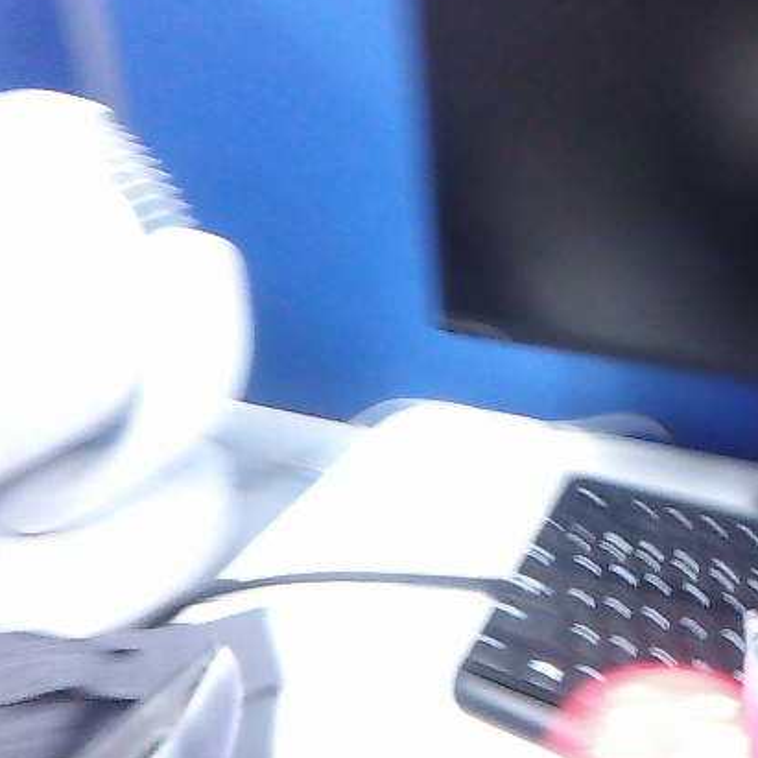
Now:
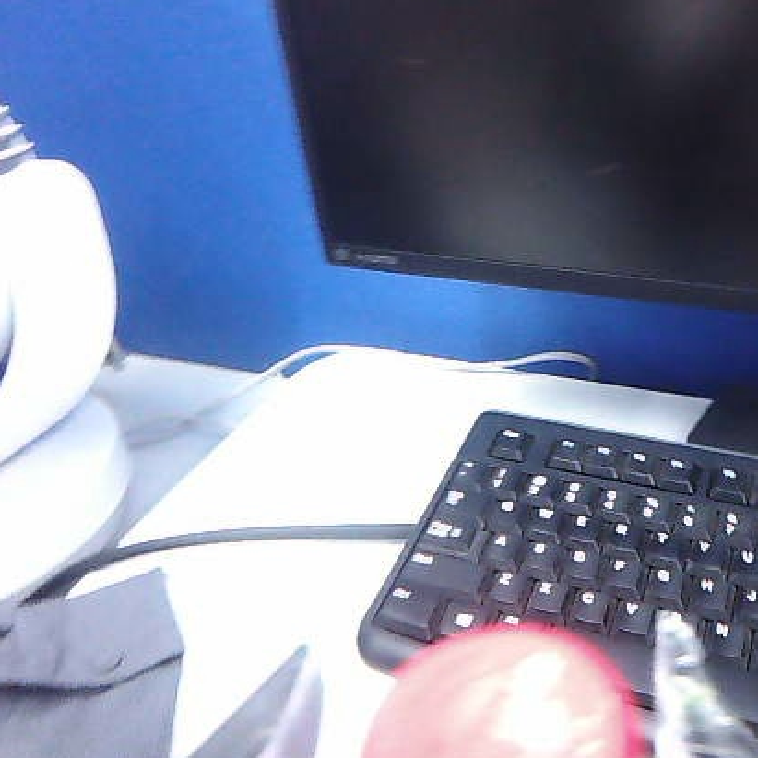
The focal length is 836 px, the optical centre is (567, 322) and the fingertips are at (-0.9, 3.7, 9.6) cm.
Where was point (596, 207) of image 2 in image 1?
[680, 287]
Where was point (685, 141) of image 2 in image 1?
out of view
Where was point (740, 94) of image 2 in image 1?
out of view
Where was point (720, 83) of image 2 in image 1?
out of view
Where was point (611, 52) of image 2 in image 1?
[701, 146]
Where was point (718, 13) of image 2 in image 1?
out of view
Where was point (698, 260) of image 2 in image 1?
out of view
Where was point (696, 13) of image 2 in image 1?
out of view
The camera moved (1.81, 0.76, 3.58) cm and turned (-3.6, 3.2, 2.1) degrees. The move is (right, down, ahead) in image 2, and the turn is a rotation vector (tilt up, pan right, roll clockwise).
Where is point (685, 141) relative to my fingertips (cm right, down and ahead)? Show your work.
In image 1: out of view, so can't triangulate
Estimated depth: about 32.5 cm
Right of the camera = (x - centre x) * depth / focal length = (685 - 567) * 32.5 / 836 = 4.6 cm
Down from the camera = (y - centre y) * depth / focal length = (141 - 322) * 32.5 / 836 = -7.0 cm
Offset = (right, down, depth) - fingertips = (4.6, -7.0, 32.5) - (-0.9, 3.7, 9.6) = (5.5, -10.7, 22.9) cm
Is that point where the fingertips would close? no
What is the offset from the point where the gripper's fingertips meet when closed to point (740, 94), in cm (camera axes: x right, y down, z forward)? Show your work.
In image 1: out of view, so can't triangulate
Estimated depth: about 30.9 cm
Right of the camera = (x - centre x) * depth / focal length = (740 - 567) * 30.9 / 836 = 6.4 cm
Down from the camera = (y - centre y) * depth / focal length = (94 - 322) * 30.9 / 836 = -8.4 cm
Offset = (right, down, depth) - fingertips = (6.4, -8.4, 30.9) - (-0.9, 3.7, 9.6) = (7.3, -12.1, 21.3) cm
Is that point where the fingertips would close? no
